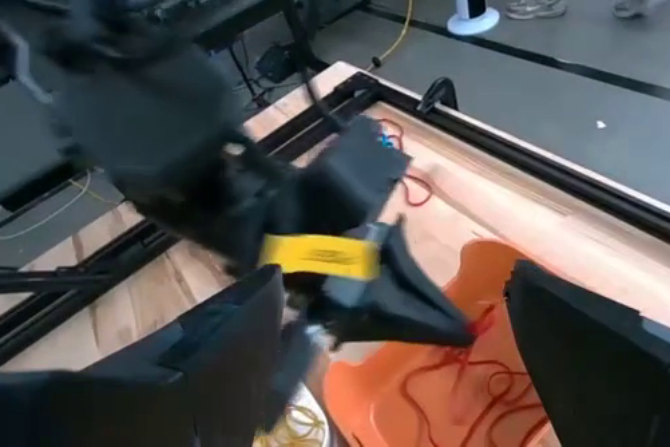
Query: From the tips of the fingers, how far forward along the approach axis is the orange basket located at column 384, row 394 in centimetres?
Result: 21.7 cm
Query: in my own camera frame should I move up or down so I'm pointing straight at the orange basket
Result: down
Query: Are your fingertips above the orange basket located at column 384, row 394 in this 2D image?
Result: yes
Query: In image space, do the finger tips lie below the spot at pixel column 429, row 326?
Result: no
